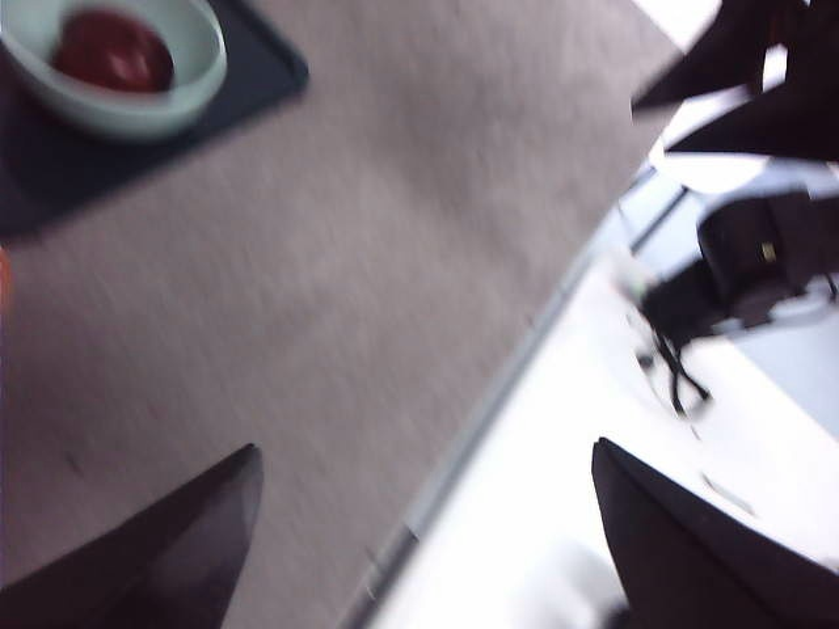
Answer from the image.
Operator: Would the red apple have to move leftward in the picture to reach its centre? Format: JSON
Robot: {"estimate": "no"}
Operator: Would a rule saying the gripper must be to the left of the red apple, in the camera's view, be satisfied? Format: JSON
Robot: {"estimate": "no"}
